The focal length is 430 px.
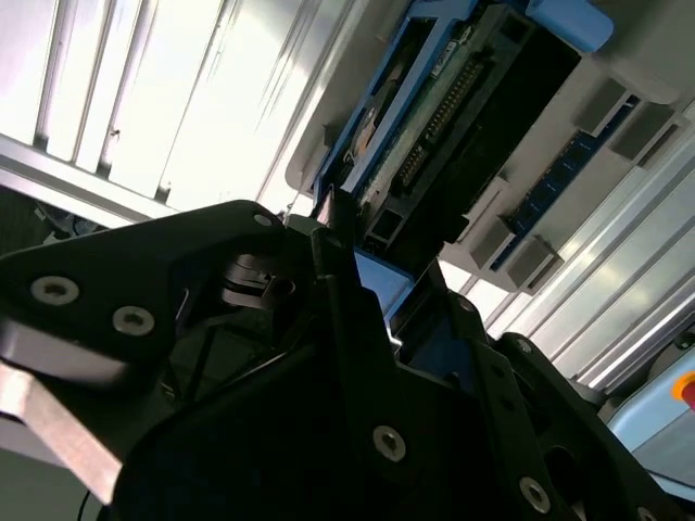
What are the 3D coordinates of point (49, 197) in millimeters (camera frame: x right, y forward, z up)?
(-205, 295, 42)

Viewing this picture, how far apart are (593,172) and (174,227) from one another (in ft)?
0.969

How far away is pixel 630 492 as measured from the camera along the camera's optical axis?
8.4cm

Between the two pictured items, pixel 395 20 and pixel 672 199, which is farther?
pixel 672 199

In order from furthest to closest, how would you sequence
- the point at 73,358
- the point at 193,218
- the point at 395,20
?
the point at 395,20 → the point at 193,218 → the point at 73,358

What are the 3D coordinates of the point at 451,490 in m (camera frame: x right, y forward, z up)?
(0.017, 0.071, -0.039)

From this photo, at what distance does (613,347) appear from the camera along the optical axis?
39.1cm

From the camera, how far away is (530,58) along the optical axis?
0.111m

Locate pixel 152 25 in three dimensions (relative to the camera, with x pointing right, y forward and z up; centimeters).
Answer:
(-11.2, 24.7, 13.5)

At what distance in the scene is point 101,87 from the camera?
26.3cm

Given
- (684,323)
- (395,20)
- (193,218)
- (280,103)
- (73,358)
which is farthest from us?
(684,323)

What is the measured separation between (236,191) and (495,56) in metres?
0.225

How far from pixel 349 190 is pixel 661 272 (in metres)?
0.321

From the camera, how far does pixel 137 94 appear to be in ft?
0.873

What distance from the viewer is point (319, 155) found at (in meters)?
0.259

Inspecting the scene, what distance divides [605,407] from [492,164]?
1.261 feet

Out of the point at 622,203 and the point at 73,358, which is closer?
the point at 73,358

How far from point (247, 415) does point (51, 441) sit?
0.029m

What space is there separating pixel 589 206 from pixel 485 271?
0.087 meters

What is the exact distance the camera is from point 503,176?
0.291 meters

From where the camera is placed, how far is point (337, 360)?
0.077 m

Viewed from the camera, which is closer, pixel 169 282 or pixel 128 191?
pixel 169 282

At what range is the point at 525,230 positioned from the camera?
287 mm
